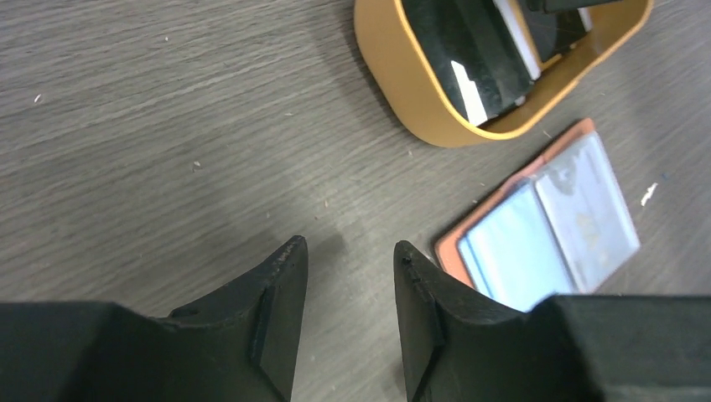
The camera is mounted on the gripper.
1. how far away is point (444, 136) from the camera in this shot
Report lengths in centimetres. Leave out the unit.
16.2
2. What's the camera's distance to point (549, 127)? Report lengths in centimetres. Leave out the unit.
23.7
3. Check whether the distance from the camera to point (640, 139) is below 10 cm. (yes/no)
No.
4. Report the depth value at point (259, 196). Report lengths in centimetres. Leave out the unit.
15.5
5. quick q: point (327, 243) farther from cam than point (92, 186)? (yes/no)
Yes.
6. Are the camera and point (353, 388) separated by more than 7 cm? (yes/no)
Yes.
7. How much is the distance from point (353, 388) to point (327, 243)? Report lengths in centimetres. Leave out the unit.
7.2
